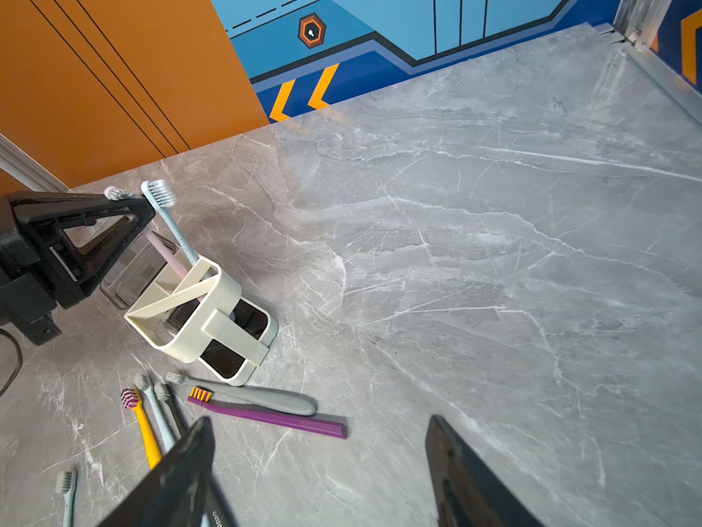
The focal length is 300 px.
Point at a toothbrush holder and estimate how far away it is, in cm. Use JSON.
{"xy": [209, 326], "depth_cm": 25.6}
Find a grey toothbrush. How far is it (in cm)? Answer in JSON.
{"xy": [283, 402], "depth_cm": 29.6}
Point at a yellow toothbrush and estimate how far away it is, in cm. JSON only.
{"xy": [131, 402], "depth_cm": 34.2}
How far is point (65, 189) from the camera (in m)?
0.79
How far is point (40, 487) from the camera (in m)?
0.34
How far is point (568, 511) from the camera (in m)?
0.20
